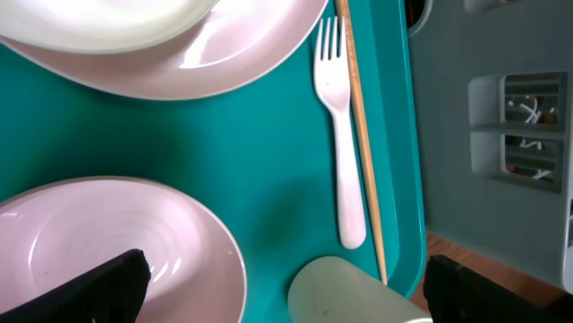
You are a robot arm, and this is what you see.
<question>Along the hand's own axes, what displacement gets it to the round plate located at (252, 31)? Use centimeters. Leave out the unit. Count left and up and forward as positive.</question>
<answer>[1.9, 6.6, 10.6]</answer>
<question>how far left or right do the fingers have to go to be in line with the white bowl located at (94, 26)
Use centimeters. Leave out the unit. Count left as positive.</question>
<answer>9.0</answer>
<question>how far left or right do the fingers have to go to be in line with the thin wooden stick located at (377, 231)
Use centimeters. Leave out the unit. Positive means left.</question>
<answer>-7.1</answer>
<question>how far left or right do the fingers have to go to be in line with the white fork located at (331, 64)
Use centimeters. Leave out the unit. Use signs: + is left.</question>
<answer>-2.9</answer>
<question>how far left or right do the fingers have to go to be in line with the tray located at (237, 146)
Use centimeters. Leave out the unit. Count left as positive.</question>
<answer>3.0</answer>
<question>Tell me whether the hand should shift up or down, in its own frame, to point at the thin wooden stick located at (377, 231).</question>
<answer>down</answer>
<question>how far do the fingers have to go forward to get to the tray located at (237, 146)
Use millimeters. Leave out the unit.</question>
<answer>95</answer>
